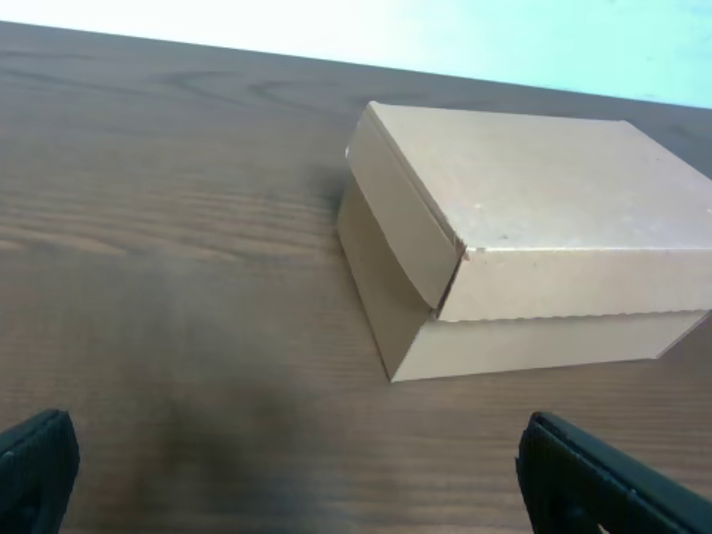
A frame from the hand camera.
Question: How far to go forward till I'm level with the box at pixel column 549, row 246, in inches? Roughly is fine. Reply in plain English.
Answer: The forward offset of the box at pixel column 549, row 246 from the gripper's fingertips along the approach axis is 5 inches.

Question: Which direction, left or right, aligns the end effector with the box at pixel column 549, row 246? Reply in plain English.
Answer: Measured against the claw, the box at pixel column 549, row 246 lies right.

